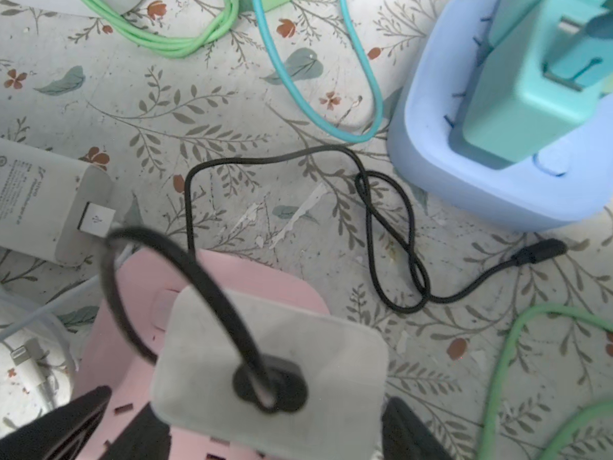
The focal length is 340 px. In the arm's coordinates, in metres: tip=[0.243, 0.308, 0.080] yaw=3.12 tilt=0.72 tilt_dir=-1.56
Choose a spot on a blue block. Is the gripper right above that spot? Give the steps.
Blue block: pixel (510, 187)
Where the gripper would land: (279, 374)
Error right in the picture: about 0.101 m
Error up in the picture: about 0.074 m
Picture right, in the arm's axes = (cos(yaw), sin(yaw)) = (cos(3.12), sin(3.12)) = (-1.000, 0.022)
Picture up, in the arm's axes = (-sin(yaw), cos(yaw)) = (-0.022, -1.000)
Move = error right * picture right + error up * picture up = 0.101 * (-1.000, 0.022) + 0.074 * (-0.022, -1.000) = (-0.103, -0.072) m
Target = tip + move = (0.243, 0.308) + (-0.103, -0.072) = (0.140, 0.236) m
Distance to move = sqrt((-0.103)^2 + (-0.072)^2) = 0.126 m
Lined up (within 0.02 m)? 0.126 >= 0.02, so no
